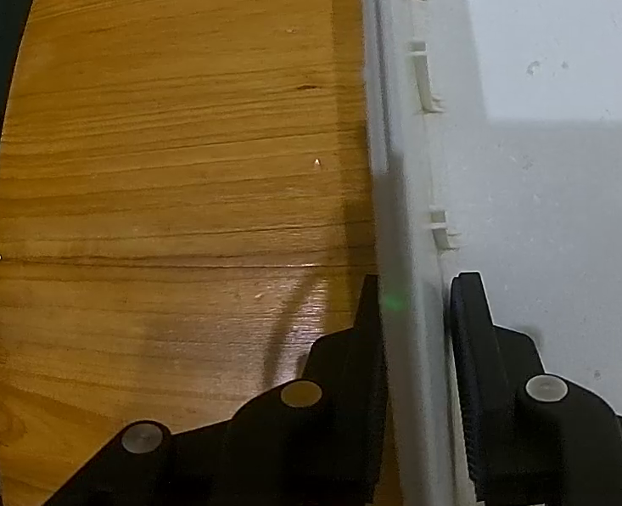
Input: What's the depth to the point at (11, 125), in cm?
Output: 17.2 cm
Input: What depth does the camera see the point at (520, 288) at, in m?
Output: 0.124 m
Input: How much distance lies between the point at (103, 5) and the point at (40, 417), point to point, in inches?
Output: 5.8 in
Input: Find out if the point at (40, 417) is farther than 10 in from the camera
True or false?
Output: False
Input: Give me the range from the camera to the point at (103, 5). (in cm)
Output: 17.0 cm
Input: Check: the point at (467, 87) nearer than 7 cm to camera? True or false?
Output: False
